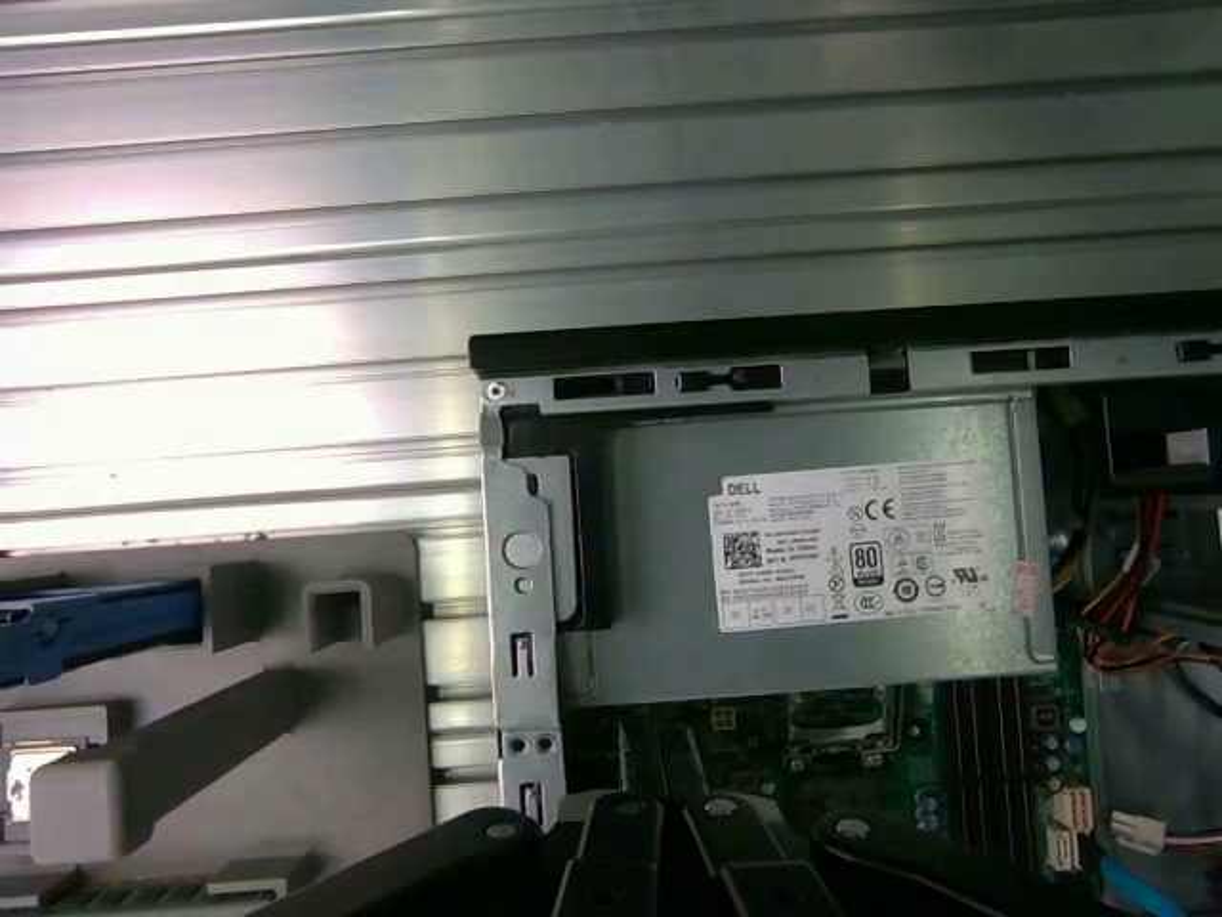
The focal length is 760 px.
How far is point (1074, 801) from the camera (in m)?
0.333
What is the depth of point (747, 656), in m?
0.207
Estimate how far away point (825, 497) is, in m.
0.208
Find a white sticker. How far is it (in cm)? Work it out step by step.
Position in the image: (871, 543)
Opposite edges: (712, 556), (988, 533)
Size in pixels = √((988 - 712)² + (556 - 533)²) = 277 px
Physical size ≈ 7.7 cm
Depth = focal length · physical size / size in pixels = 760 · 7.7 / 277 = 21.1 cm
